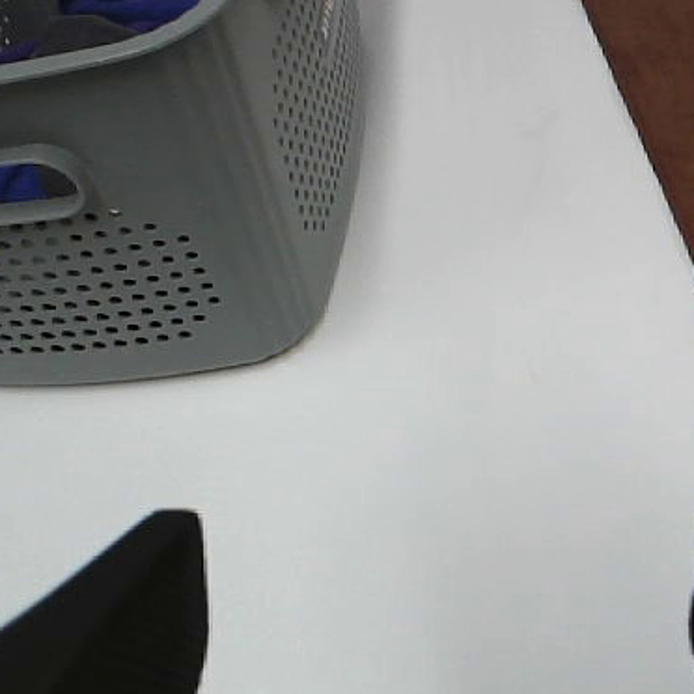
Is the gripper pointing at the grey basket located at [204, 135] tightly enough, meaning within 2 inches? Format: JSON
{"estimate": false}
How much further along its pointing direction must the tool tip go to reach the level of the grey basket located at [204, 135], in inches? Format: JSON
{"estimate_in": 10.3}
